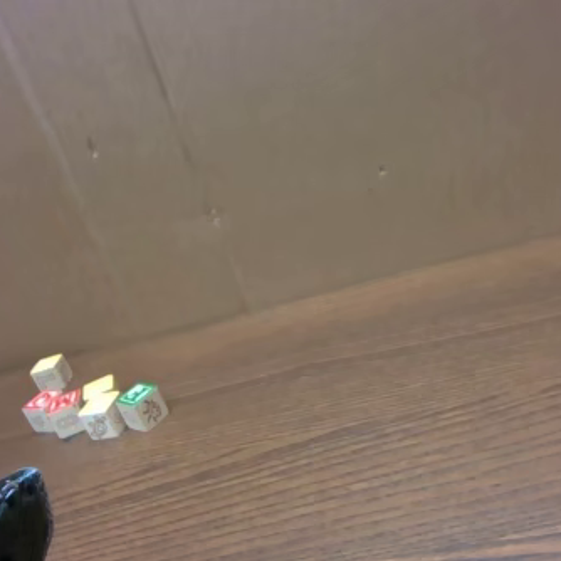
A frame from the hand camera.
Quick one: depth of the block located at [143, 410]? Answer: 19.0 inches
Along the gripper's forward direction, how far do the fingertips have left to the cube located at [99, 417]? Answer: 12.8 inches
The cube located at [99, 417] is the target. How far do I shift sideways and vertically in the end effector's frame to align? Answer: left by 7.5 inches, down by 8.9 inches
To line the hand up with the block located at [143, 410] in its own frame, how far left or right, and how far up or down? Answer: left by 5.9 inches, down by 8.6 inches
